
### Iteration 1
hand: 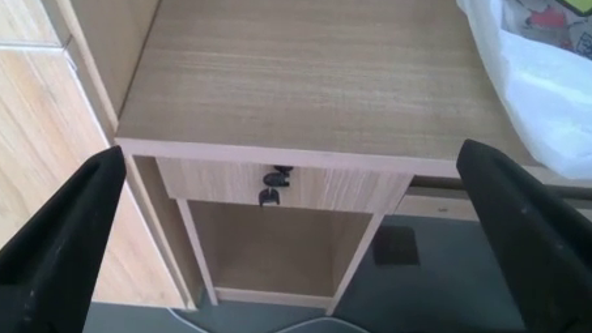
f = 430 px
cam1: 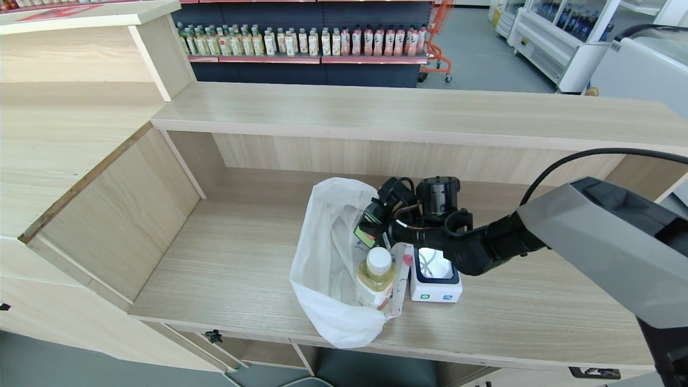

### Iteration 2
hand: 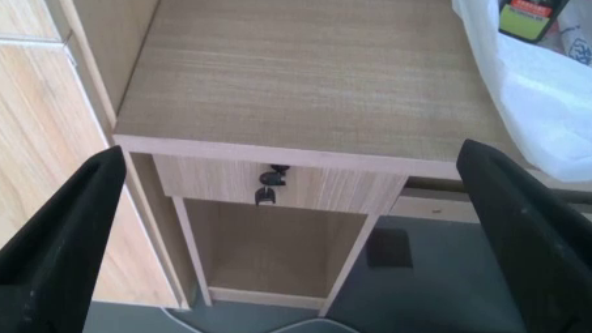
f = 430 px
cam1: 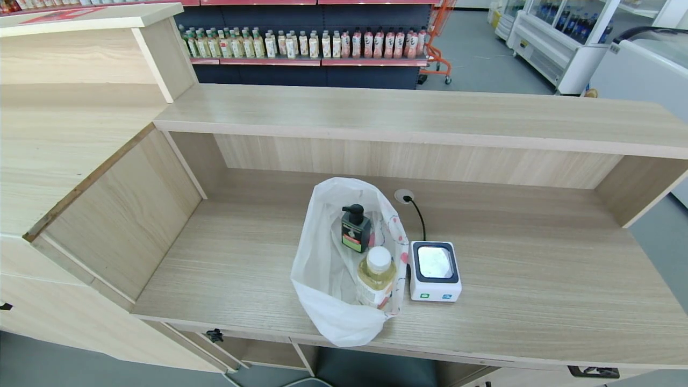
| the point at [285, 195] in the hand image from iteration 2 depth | 0.522 m. |
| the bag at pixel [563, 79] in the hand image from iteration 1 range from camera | 0.380 m. |
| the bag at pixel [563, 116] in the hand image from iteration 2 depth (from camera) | 0.396 m. |
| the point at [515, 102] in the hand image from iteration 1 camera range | 0.406 m. |
